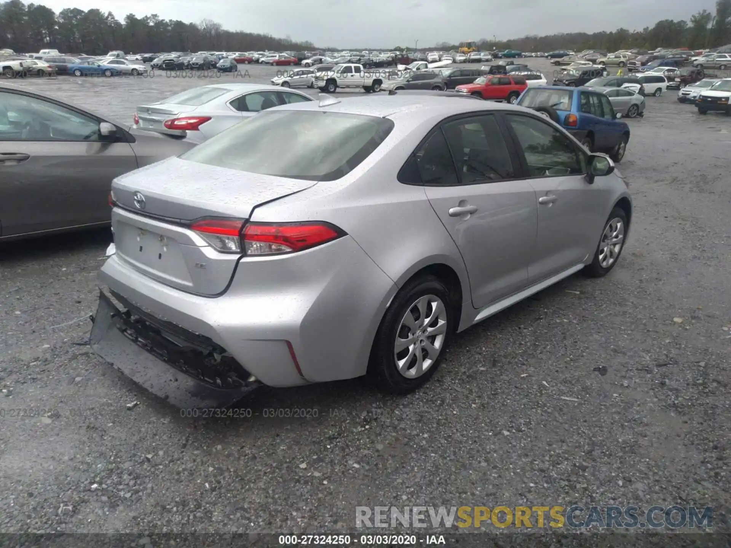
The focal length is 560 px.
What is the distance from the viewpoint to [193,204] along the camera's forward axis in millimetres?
2643

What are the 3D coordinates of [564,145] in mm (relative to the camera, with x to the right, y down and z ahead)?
(1579, -1018, 4402)

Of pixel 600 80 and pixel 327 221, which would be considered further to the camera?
pixel 600 80

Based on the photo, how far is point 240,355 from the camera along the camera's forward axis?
2.57 metres

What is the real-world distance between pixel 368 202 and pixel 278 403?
1.28m

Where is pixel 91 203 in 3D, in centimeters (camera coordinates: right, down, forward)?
(-259, -67, 525)

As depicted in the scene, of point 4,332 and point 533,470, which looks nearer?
point 533,470

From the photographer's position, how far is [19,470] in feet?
8.58

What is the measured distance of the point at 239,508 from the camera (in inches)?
96.0

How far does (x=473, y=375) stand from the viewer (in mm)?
3559

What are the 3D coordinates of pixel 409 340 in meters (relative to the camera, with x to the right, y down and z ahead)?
(0.25, 0.38, 3.16)

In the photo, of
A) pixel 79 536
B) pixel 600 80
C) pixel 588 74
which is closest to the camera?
pixel 79 536

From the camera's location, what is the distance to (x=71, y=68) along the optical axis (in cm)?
4953

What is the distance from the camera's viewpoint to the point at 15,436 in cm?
286

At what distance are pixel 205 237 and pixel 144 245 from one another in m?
0.56

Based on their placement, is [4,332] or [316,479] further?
[4,332]

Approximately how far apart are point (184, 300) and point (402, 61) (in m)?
71.2

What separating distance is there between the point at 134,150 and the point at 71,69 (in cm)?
5309

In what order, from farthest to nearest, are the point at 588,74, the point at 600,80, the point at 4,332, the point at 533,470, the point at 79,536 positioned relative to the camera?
the point at 588,74, the point at 600,80, the point at 4,332, the point at 533,470, the point at 79,536

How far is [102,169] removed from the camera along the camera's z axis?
208 inches

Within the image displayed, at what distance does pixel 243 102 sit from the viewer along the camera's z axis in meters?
9.92

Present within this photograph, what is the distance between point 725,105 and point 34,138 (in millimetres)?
30474

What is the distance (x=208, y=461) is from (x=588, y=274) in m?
3.87
